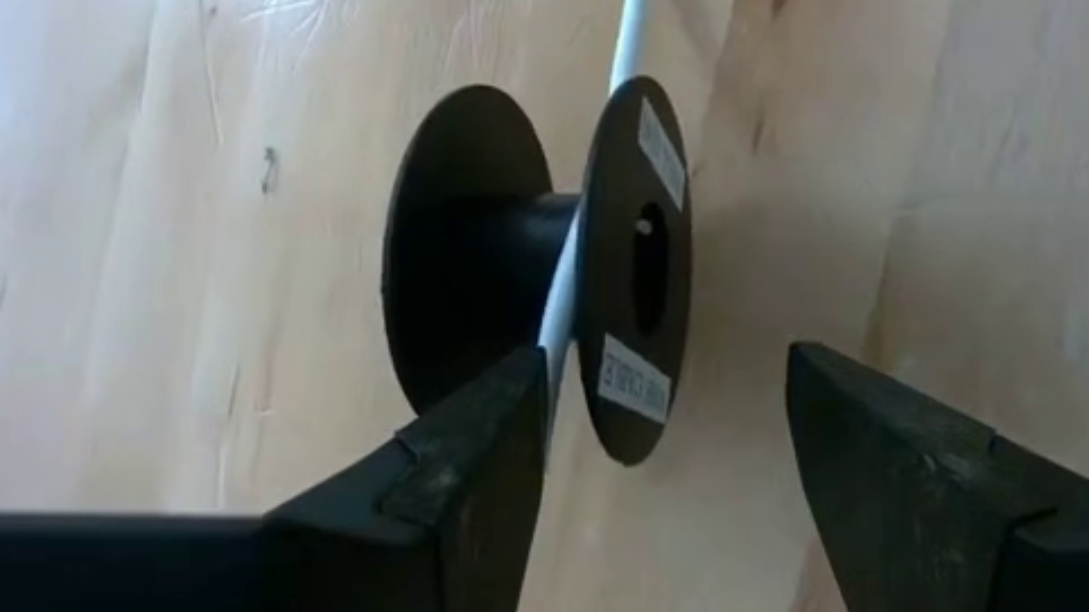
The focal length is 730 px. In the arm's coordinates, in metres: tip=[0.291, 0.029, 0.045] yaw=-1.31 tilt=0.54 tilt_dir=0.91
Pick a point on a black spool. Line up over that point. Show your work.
Black spool: at (633, 269)
Spot straight below the gripper: (723, 357)
Error right in the image ≈ -0.007 m
Error up in the image ≈ 0.017 m
Image right, in the arm's axes = (cos(yaw), sin(yaw)) = (cos(-1.31), sin(-1.31)) = (0.258, -0.966)
Image up, in the arm's axes = (-sin(yaw), cos(yaw)) = (0.966, 0.258)
Move = error right × image right + error up × image up = -0.007 × (0.258, -0.966) + 0.017 × (0.966, 0.258) = (0.015, 0.011) m
New position = tip + move = (0.291, 0.029) + (0.015, 0.011) = (0.306, 0.040) m
Length of the move = √(0.015² + 0.011²) = 0.019 m
Lined up before moving (within 0.02 m)? 0.019 < 0.02, so yes
